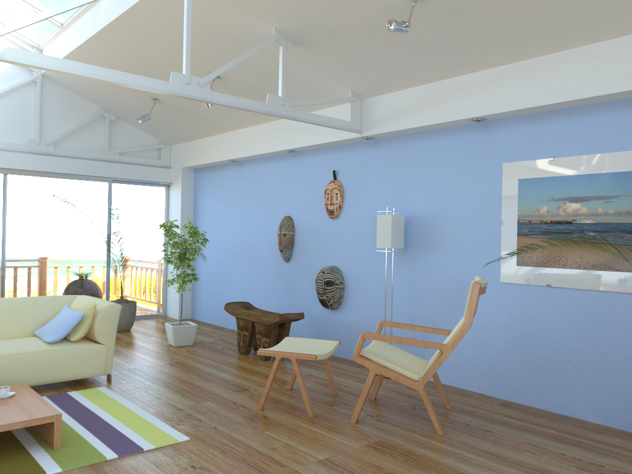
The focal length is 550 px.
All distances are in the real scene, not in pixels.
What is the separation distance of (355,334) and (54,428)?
3064 millimetres

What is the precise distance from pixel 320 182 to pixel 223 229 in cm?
202

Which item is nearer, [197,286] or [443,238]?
[443,238]

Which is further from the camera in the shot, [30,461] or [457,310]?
[457,310]

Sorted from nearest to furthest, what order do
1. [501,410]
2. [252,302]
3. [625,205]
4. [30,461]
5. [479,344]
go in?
[30,461]
[625,205]
[501,410]
[479,344]
[252,302]

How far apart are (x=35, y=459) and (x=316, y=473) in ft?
4.95

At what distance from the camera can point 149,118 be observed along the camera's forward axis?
666cm

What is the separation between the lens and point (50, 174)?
7079 mm

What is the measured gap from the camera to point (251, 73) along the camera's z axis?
5.37 m

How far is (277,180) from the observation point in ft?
21.4

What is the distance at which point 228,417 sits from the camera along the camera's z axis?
12.2ft

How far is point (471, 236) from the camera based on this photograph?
4.51 meters

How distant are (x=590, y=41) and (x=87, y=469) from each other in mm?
3972

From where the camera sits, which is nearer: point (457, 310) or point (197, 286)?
point (457, 310)

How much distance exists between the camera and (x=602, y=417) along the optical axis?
373cm

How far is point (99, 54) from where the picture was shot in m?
5.97

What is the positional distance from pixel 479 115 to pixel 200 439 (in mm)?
3077

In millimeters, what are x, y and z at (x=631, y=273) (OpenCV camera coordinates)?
(2071, 241, 3591)

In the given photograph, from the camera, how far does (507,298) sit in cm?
427

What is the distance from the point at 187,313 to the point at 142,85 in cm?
480

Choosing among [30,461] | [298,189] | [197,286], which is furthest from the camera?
[197,286]

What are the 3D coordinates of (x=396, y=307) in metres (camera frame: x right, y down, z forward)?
(0.75, 0.66, 5.10)

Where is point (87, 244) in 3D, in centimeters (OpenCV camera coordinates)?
(-310, 10, 741)
